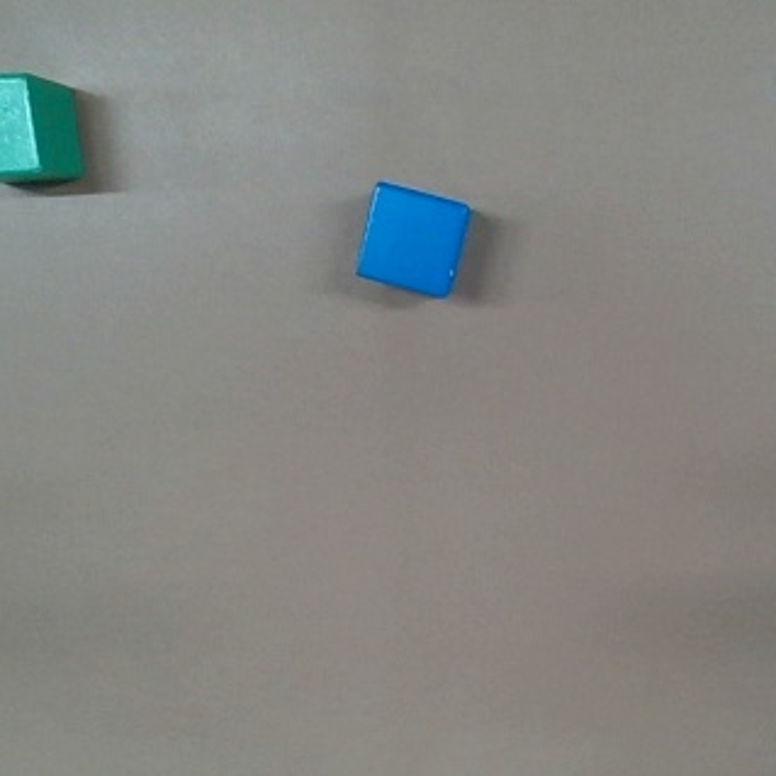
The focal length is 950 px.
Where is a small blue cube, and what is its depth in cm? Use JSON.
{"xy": [412, 244], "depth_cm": 48.8}
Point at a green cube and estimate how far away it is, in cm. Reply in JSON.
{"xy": [13, 130], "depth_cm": 48.5}
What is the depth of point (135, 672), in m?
0.610
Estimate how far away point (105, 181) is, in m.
0.537
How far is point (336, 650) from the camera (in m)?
0.599
